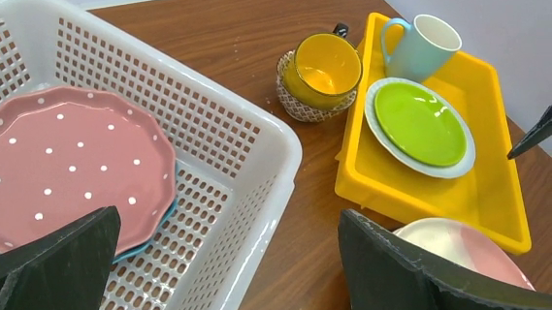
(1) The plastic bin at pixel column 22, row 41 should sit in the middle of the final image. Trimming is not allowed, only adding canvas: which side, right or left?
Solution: left
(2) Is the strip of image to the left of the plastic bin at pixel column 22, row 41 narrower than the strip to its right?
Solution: yes
